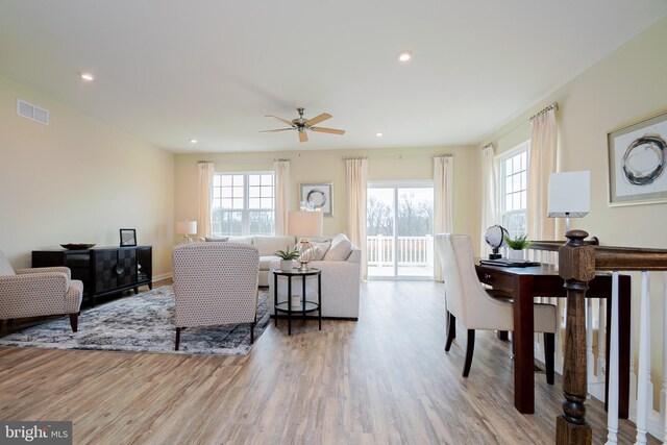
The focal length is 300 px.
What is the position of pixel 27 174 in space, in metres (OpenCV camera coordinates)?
(-3.58, -0.56, 3.57)

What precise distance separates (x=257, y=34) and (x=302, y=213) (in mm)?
1652

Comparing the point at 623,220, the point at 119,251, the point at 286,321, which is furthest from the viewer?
the point at 119,251

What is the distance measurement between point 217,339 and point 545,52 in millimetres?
3990

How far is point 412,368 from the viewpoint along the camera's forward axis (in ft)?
7.58

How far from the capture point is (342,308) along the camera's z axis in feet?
11.4

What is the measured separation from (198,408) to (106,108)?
13.8 ft

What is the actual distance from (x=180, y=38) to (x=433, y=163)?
15.7 feet

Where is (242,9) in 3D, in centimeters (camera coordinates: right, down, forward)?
(-67, -156, 224)

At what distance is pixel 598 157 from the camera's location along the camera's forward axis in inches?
111

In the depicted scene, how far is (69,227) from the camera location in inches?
162

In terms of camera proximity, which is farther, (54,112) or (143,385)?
(54,112)

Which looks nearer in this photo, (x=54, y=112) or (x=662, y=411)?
(x=662, y=411)

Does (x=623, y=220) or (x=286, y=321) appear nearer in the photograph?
(x=623, y=220)

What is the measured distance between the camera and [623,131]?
2.52m

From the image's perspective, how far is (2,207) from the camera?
331 centimetres

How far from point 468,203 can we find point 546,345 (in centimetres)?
416

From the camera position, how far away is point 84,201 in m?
4.36

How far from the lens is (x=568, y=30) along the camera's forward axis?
246 cm

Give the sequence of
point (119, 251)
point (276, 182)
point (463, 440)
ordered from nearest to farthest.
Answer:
point (463, 440), point (119, 251), point (276, 182)

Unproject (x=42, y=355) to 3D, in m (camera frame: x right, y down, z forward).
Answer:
(-2.38, 1.09, 2.49)

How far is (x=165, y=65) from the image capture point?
300 cm

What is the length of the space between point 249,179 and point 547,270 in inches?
224
